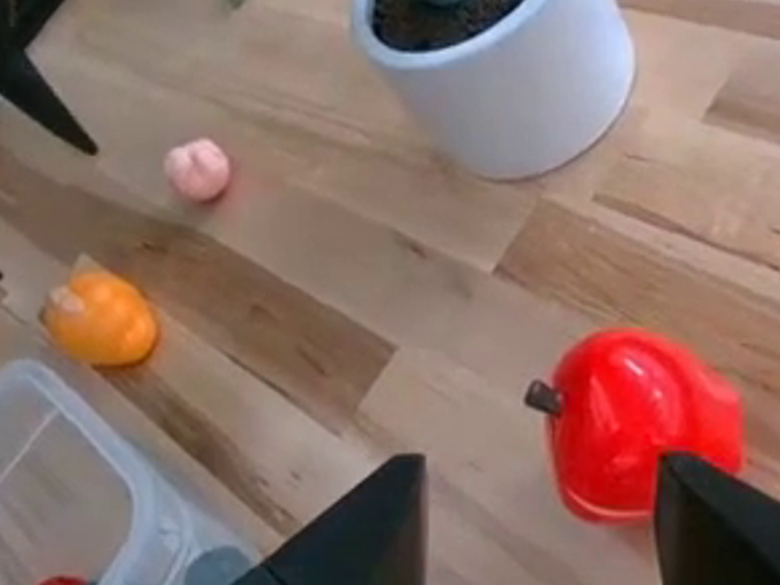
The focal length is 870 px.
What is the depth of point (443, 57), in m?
0.307
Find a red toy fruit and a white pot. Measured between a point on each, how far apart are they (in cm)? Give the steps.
Red toy fruit: pixel (641, 403), depth ≈ 24.6 cm
White pot: pixel (515, 95), depth ≈ 32.3 cm
Gap across the image ≈ 11.3 cm
Depth gap = 32.3 - 24.6 = 7.7 cm
Straight-line distance = √(gap across the image² + depth gap²) = √(11.3² + 7.7²) = 13.7 cm
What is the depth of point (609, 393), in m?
0.248
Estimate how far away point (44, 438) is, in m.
0.348
